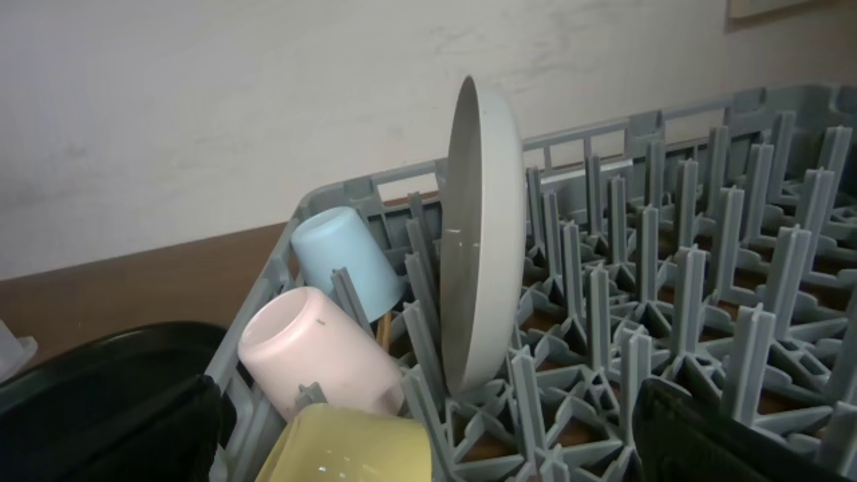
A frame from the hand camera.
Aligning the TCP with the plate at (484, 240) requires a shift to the right.
